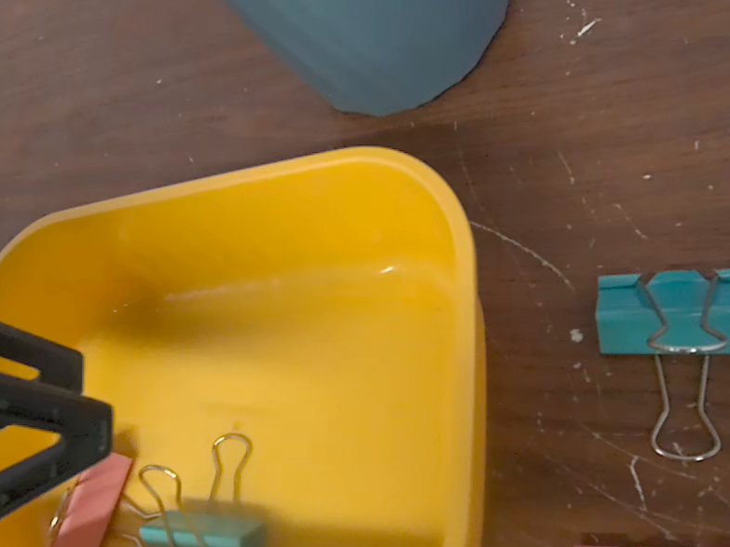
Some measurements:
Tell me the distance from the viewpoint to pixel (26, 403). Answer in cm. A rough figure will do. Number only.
16
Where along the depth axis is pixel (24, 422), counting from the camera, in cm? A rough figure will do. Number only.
17
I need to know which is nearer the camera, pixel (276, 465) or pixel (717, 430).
pixel (717, 430)
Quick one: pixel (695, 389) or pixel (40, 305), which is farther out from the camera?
pixel (40, 305)
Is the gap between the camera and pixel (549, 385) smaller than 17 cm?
no
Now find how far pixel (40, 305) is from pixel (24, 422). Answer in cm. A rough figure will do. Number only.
16
